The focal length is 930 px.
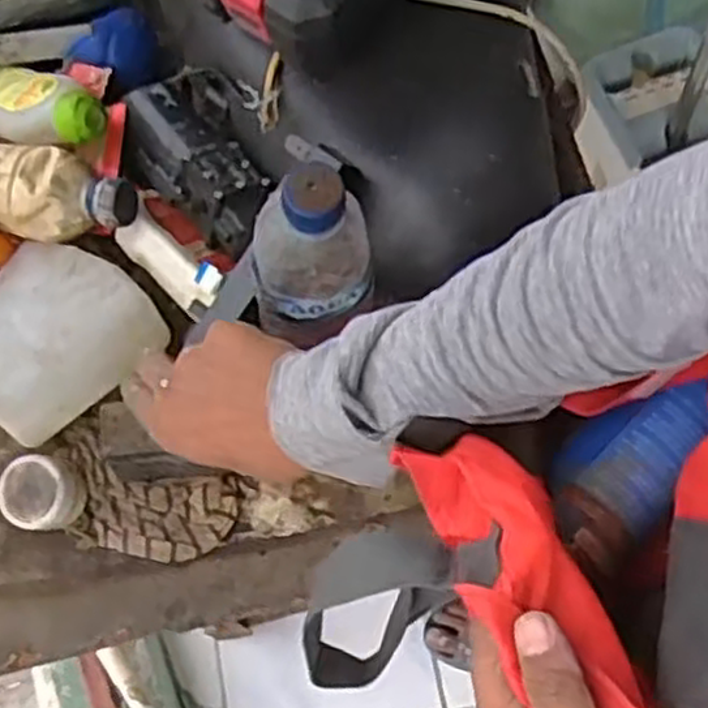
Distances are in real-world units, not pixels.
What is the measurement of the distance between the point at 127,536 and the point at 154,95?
0.31 m

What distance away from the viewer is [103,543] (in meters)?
0.62

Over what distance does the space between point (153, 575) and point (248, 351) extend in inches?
8.42

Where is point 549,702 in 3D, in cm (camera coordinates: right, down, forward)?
(7.0, 12.5, 32.6)

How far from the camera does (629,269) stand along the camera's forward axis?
36.9 centimetres

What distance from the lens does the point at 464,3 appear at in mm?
664

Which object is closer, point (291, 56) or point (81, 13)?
point (291, 56)

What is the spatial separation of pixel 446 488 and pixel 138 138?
0.40m

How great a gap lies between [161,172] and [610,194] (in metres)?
0.38

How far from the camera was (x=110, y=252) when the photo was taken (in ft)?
2.24

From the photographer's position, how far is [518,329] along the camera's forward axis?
1.327 feet

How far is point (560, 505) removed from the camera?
46.3cm

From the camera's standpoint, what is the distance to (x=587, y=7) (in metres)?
1.39

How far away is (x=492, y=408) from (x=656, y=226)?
113 millimetres

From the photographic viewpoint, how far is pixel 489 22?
672 millimetres

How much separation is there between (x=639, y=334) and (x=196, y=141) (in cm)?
38.1

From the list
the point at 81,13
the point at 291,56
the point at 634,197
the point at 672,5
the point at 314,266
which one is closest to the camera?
the point at 634,197

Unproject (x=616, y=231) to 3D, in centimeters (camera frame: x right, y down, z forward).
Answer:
(10.4, -4.8, 37.8)

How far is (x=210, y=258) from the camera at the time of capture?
0.66 metres

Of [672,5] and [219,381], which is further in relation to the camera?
[672,5]

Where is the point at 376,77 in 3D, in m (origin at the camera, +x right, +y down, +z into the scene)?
(0.015, -0.184, 0.647)

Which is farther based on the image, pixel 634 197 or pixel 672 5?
pixel 672 5

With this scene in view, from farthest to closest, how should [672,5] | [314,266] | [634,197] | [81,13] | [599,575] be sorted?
[672,5], [81,13], [314,266], [599,575], [634,197]
